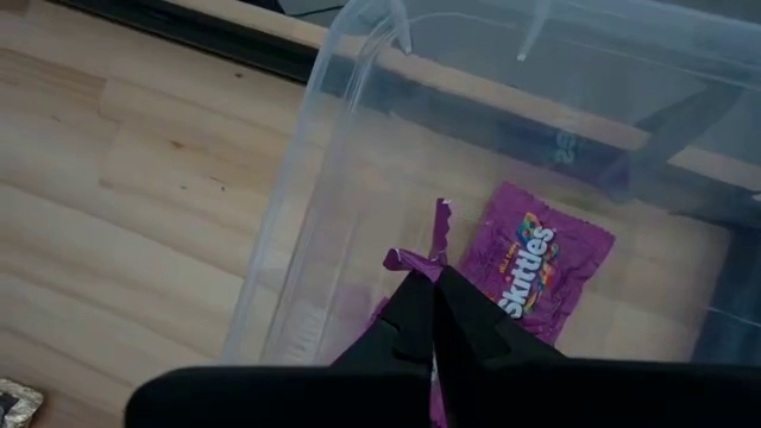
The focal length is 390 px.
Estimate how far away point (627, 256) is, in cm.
22.9
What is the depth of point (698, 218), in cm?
22.6
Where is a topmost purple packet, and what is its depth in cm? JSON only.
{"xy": [538, 251], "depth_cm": 22.4}
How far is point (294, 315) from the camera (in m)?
0.25
